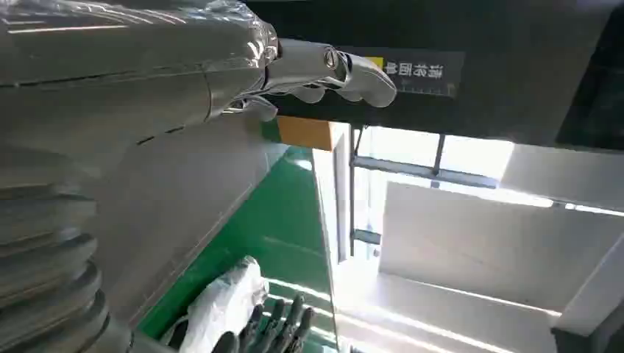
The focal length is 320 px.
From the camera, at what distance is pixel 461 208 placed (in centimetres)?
240.2

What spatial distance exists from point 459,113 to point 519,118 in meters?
0.057

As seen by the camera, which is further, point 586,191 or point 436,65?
point 586,191

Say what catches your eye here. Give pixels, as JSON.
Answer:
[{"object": "parcel", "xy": [221, 305]}]

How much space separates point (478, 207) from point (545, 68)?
229.8 centimetres

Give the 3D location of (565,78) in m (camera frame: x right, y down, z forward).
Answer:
(0.227, -0.092, 0.285)

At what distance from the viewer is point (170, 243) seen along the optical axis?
370mm

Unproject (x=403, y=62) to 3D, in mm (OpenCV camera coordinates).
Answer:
(92, -123, 336)

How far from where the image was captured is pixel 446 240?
2.566m

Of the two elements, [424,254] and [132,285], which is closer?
[132,285]

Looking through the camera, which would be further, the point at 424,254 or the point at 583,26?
the point at 424,254

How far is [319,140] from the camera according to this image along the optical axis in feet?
1.964

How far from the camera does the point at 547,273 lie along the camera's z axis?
2.302 m

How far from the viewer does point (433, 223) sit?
255.1cm

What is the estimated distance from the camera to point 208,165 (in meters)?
0.419

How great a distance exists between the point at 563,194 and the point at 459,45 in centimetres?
229.8

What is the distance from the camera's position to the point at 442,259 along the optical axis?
8.688 feet

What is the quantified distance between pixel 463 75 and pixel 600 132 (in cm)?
13.7
